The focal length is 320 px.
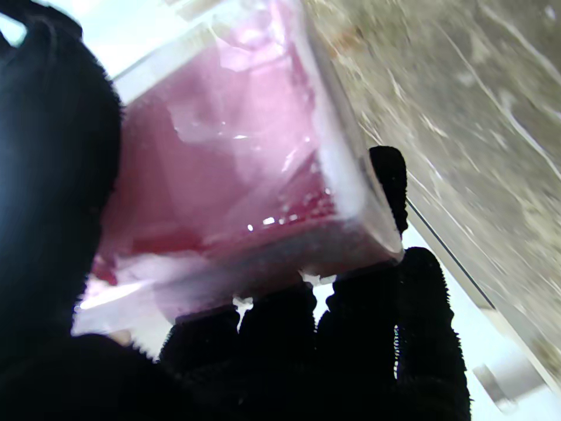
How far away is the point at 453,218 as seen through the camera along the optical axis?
35.1 centimetres

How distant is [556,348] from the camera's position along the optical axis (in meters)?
0.312

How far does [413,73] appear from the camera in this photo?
25.3cm

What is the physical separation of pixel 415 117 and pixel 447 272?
29.8cm

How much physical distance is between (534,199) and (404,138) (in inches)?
5.77

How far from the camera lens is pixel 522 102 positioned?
17.7 centimetres

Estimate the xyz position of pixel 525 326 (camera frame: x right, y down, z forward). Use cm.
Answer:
(25.0, 12.0, 34.6)

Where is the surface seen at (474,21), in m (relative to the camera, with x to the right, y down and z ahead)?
(0.099, -0.096, 0.172)

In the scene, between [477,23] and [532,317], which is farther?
[532,317]

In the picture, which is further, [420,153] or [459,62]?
[420,153]

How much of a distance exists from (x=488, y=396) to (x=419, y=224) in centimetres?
24.1

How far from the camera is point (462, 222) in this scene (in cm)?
33.8

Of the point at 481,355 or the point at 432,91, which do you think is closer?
the point at 432,91

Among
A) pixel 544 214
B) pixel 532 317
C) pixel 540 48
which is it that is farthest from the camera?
pixel 532 317

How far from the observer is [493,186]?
24.9 cm

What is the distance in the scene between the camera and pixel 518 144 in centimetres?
19.8

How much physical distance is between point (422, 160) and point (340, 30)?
0.152m

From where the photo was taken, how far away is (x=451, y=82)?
0.219 metres

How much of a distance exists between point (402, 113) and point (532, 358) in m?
0.371

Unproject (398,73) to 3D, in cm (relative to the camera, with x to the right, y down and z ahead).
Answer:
(9.6, -11.1, 27.2)

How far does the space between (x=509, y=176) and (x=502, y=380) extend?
1.177 feet

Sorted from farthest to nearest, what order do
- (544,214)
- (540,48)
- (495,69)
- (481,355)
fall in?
(481,355) → (544,214) → (495,69) → (540,48)

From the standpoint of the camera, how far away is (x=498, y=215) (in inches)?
10.47
